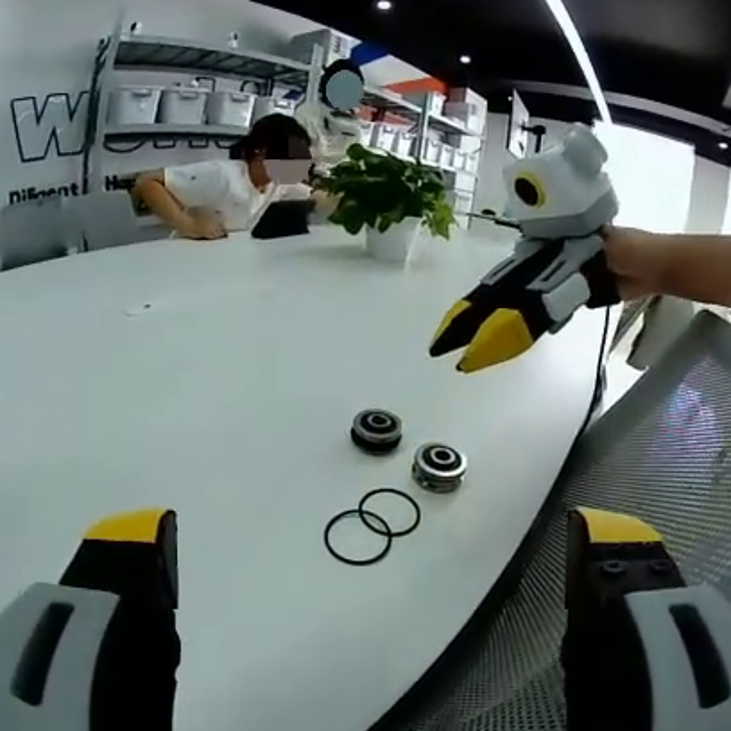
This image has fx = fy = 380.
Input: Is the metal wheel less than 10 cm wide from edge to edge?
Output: Yep
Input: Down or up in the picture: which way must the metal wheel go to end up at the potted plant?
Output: Up
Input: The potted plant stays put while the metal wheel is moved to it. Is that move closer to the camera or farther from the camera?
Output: Farther
